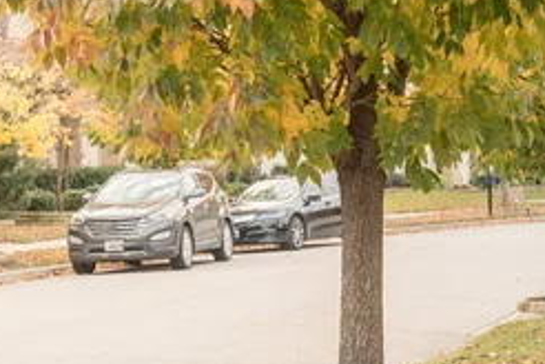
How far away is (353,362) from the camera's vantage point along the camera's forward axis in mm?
9810

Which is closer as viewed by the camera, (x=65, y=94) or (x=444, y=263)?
(x=444, y=263)

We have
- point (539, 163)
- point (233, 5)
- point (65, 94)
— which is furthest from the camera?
point (65, 94)

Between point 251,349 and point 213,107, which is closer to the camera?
point 213,107

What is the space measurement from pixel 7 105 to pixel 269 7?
20310 mm

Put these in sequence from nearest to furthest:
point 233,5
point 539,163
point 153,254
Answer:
point 233,5 → point 539,163 → point 153,254

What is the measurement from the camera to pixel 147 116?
861 centimetres

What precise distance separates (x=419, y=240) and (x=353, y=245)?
2516 centimetres

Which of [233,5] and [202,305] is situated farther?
[202,305]

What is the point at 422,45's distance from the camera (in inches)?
351

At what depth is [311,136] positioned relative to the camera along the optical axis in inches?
355

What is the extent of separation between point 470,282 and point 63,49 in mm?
15560

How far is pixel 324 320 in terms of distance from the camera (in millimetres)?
18809

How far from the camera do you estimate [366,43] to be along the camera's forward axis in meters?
8.72

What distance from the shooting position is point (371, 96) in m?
9.75

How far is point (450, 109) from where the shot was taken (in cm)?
924

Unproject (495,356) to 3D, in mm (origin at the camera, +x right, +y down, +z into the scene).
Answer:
(2012, 1572, 14776)

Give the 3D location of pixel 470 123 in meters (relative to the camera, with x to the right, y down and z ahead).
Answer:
(1.10, -0.32, 9.06)

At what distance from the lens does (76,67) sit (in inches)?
367

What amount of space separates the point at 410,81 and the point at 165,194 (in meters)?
18.4

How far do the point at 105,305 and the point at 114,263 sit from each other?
7.97 metres

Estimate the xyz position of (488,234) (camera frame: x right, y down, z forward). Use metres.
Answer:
(4.91, 1.18, 37.20)

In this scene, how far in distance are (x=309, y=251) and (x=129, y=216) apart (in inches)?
232
